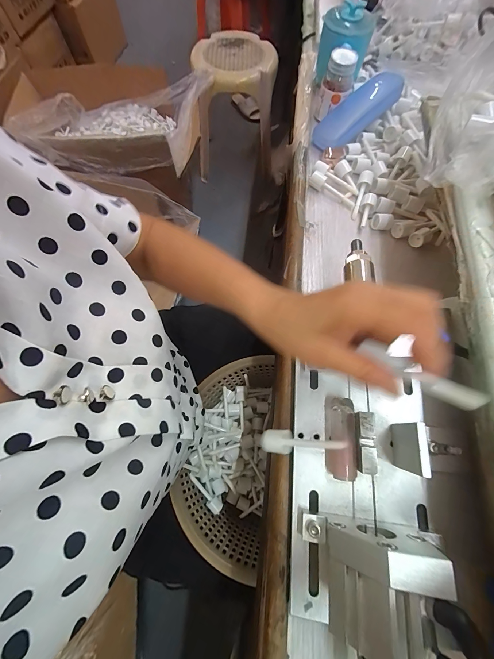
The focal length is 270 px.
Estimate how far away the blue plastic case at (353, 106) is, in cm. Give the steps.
Edges: (316, 147), (399, 74)
Real span ≈ 17.3 cm
Apparent span = sqrt((399 - 316)^2 + (147 - 74)^2) = 111 px
Depth = focal length * real span / apparent span = 270 * 17.3 / 111 = 42.1 cm
